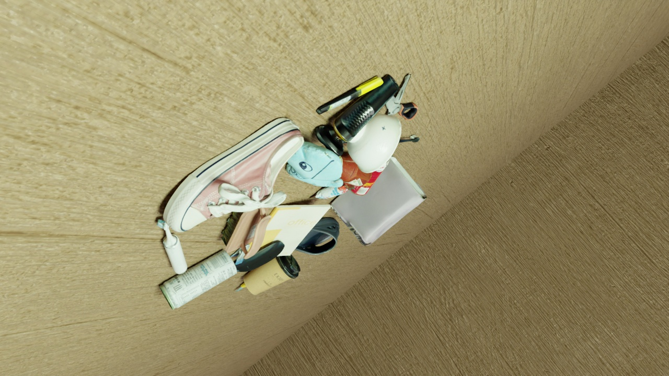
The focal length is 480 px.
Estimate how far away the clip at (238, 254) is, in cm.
107.2
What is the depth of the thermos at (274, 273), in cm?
125.3
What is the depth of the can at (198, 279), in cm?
97.6
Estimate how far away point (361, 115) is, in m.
0.78
